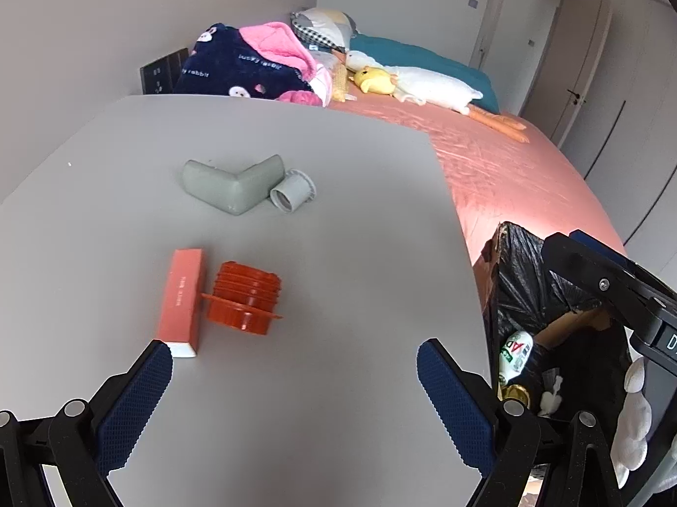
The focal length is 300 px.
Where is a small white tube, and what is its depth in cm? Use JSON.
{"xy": [293, 193], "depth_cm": 22.7}
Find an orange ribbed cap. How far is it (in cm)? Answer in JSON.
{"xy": [246, 305], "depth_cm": 15.0}
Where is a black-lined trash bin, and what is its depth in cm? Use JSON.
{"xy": [536, 307], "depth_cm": 46.7}
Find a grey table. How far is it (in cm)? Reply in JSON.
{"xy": [344, 445], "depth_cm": 14.0}
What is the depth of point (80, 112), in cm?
31.4
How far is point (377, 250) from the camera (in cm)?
23.0
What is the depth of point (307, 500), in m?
0.120
